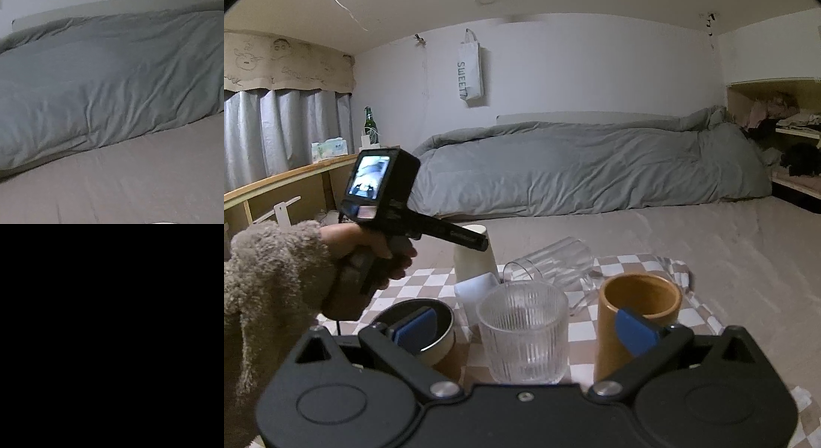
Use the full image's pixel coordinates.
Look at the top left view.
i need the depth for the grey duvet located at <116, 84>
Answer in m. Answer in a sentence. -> It's 0.836 m away.
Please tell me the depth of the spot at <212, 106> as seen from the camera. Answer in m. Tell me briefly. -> Around 0.877 m.
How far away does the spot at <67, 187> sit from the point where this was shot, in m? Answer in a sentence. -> It's roughly 0.631 m from the lens.
